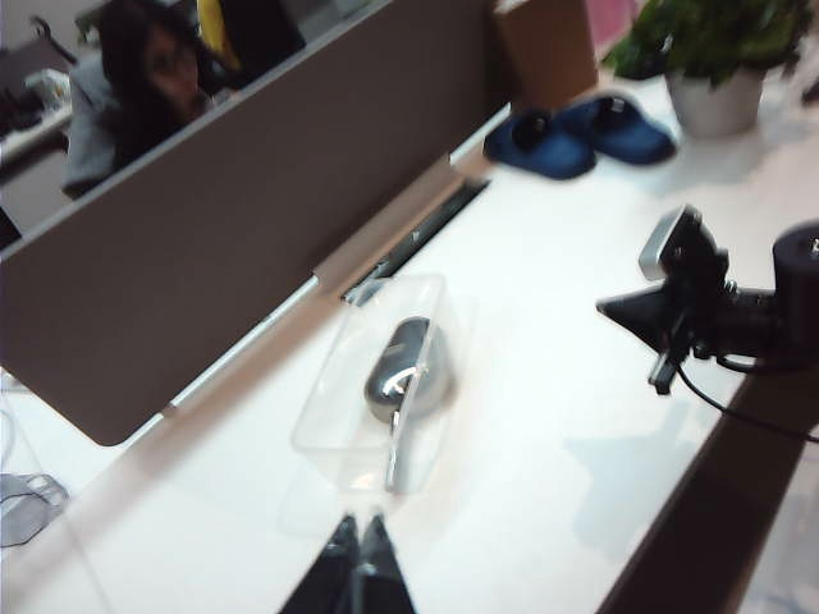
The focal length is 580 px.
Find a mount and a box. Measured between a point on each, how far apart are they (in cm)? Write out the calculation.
Mount: at (685, 288), depth ≈ 50.7 cm
Box: at (325, 424), depth ≈ 79.3 cm
Gap in the image plane ≈ 40.0 cm
Depth gap = 79.3 - 50.7 = 28.6 cm
Straight-line distance = √(gap in the image plane² + depth gap²) = √(40.0² + 28.6²) = 49.2 cm
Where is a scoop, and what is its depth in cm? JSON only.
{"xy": [407, 367], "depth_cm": 75.5}
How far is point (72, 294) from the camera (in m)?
0.776
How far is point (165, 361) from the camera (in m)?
0.899
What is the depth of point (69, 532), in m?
0.814
